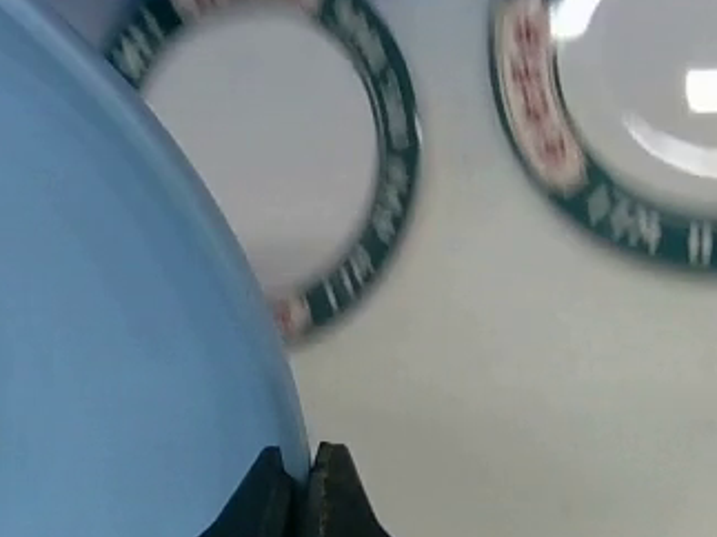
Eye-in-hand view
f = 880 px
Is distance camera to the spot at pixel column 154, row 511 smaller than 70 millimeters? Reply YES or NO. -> NO
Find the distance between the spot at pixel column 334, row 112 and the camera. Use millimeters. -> Around 394 millimeters
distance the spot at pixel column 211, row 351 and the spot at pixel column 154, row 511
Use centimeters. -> Around 4.0 centimeters
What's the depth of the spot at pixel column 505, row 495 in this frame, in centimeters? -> Around 36.9 centimeters
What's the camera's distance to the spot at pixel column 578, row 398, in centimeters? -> Around 35.6 centimeters
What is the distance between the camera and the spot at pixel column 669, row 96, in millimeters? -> Around 337 millimeters
